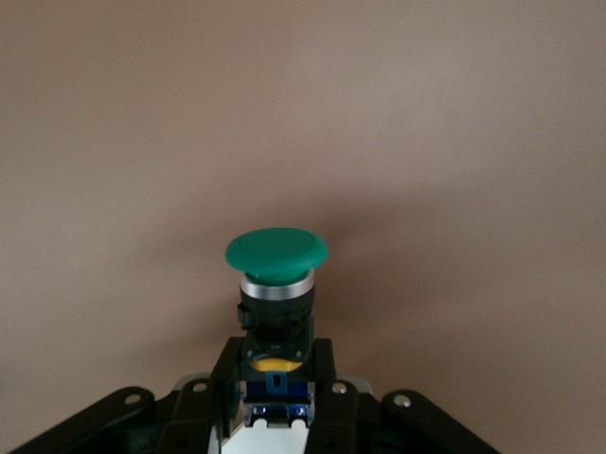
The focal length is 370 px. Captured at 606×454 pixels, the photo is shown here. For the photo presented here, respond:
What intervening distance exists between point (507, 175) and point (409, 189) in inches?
2.77

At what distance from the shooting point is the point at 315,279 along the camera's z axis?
30.1 centimetres

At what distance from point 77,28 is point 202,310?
0.833 ft

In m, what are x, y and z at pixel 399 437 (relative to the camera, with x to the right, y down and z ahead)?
(0.026, 0.059, 0.102)

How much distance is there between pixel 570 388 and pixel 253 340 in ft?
0.927

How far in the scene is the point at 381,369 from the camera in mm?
306

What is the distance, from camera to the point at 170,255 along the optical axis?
316 mm

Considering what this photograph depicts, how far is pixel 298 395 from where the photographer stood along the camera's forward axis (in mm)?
142

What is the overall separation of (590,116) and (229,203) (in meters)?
0.269

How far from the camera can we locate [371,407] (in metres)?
0.114

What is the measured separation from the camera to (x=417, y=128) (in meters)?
0.268

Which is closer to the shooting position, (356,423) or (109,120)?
(356,423)

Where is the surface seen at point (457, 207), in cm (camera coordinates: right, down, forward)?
(11.4, -1.6, 27.4)

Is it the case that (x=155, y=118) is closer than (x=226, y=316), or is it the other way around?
(x=155, y=118)

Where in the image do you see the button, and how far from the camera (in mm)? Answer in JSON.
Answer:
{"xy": [276, 253], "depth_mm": 135}

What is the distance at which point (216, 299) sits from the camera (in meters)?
0.317

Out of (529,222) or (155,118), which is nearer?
(529,222)

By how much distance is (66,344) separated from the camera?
1.147ft
